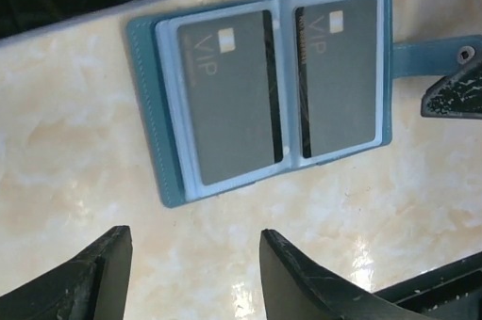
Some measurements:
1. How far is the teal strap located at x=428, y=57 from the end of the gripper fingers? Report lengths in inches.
approximately 7.6 inches
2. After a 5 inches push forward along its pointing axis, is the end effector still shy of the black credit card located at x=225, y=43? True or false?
false
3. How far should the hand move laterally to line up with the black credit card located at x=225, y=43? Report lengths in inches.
right by 0.7 inches
